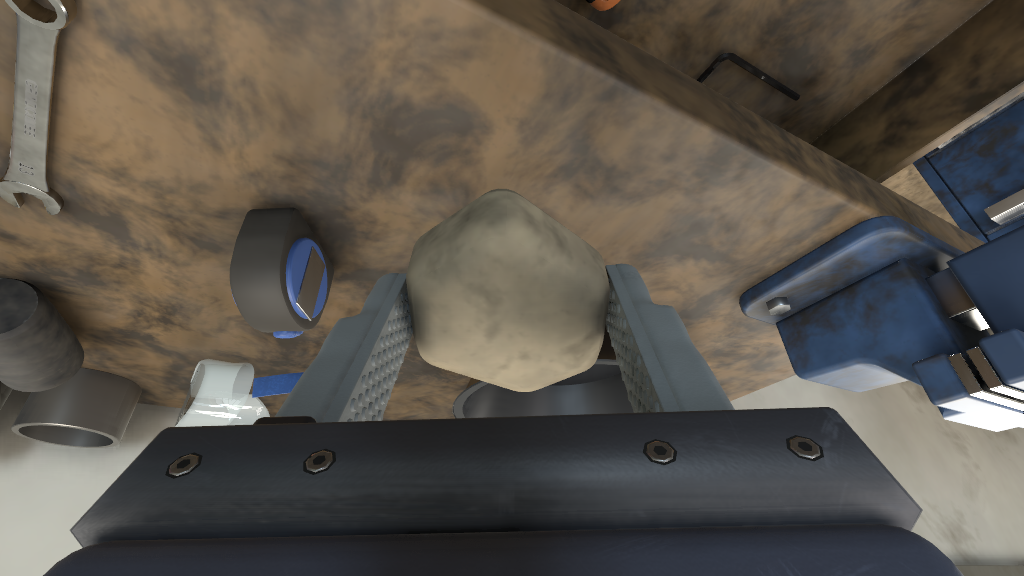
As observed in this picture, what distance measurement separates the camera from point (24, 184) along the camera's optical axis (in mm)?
273

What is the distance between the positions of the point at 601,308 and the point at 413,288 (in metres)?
0.057

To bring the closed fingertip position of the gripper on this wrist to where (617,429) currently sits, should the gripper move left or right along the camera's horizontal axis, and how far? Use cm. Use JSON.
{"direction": "right", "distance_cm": 1.8}

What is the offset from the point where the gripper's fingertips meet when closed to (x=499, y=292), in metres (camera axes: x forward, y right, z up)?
(-0.029, -0.002, 0.001)

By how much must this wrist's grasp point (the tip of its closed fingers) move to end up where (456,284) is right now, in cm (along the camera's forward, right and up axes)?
(-3.1, -1.4, 0.3)

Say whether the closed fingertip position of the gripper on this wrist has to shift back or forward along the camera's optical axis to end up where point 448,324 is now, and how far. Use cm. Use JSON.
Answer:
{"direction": "back", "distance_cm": 2.0}

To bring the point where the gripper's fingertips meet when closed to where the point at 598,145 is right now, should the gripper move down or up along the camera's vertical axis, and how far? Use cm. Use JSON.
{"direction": "up", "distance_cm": 8.3}

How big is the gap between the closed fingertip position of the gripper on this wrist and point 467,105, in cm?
12.7

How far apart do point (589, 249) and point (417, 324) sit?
59 millimetres

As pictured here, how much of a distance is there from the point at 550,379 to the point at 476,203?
2.60 inches

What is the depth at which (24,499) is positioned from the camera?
1.635 ft

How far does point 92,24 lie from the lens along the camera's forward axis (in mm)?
206

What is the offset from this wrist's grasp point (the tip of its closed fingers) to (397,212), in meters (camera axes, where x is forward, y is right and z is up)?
(0.145, -0.074, 0.052)

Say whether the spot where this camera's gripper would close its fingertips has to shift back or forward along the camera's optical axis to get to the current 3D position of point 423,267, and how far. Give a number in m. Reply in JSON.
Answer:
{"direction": "back", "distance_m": 0.028}

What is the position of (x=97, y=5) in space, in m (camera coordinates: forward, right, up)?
(0.199, -0.176, 0.120)

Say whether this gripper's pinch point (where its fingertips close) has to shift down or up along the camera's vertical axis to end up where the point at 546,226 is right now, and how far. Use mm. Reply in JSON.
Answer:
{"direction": "up", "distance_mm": 20}

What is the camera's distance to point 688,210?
0.314 meters

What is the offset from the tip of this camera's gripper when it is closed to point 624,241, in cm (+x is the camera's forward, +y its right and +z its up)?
(17.6, 8.3, 3.6)

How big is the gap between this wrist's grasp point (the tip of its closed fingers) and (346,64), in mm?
146

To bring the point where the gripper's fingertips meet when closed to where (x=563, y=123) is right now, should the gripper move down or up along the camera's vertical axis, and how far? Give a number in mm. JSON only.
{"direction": "up", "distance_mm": 91}
